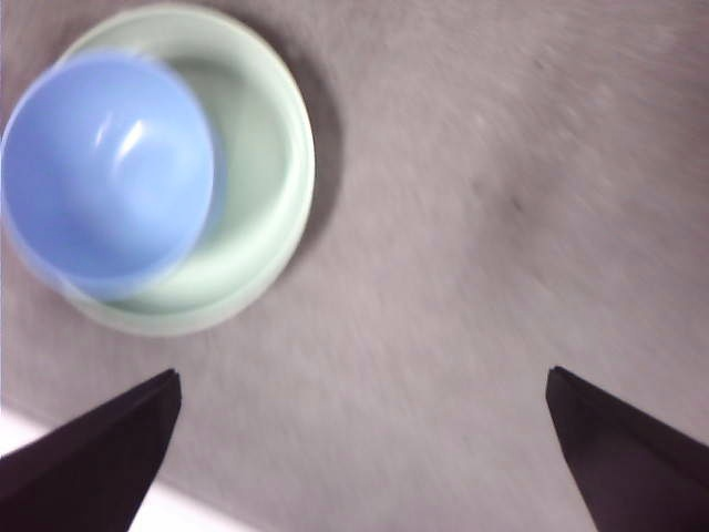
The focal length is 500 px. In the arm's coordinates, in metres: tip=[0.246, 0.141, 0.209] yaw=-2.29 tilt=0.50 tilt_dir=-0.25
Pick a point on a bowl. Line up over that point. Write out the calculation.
Bowl: pixel (106, 171)
Where the gripper would land: (435, 335)
Error right in the image ~ -0.209 m
Error up in the image ~ 0.100 m
Image right, in the arm's axes = (cos(yaw), sin(yaw)) = (cos(-2.29), sin(-2.29)) = (-0.659, -0.752)
Image up, in the arm's axes = (-sin(yaw), cos(yaw)) = (0.752, -0.659)
Move = error right * image right + error up * image up = -0.209 * (-0.659, -0.752) + 0.100 * (0.752, -0.659) = (0.213, 0.091) m
Goal = tip + move = (0.246, 0.141) + (0.213, 0.091) = (0.459, 0.232) m
Distance to move = sqrt(0.213**2 + 0.091**2) = 0.232 m
Lined up to begin with (within 0.02 m)? 0.232 >= 0.02, so no
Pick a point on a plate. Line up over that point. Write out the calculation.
Plate: pixel (267, 155)
Where the gripper would land: (435, 335)
Error right in the image ~ -0.105 m
Error up in the image ~ 0.110 m
Image right, in the arm's axes = (cos(yaw), sin(yaw)) = (cos(-2.29), sin(-2.29)) = (-0.659, -0.752)
Image up, in the arm's axes = (-sin(yaw), cos(yaw)) = (0.752, -0.659)
Move = error right * image right + error up * image up = -0.105 * (-0.659, -0.752) + 0.110 * (0.752, -0.659) = (0.152, 0.006) m
Goal = tip + move = (0.246, 0.141) + (0.152, 0.006) = (0.398, 0.147) m
Distance to move = sqrt(0.152**2 + 0.006**2) = 0.152 m
Lined up to begin with (within 0.02 m)? 0.152 >= 0.02, so no
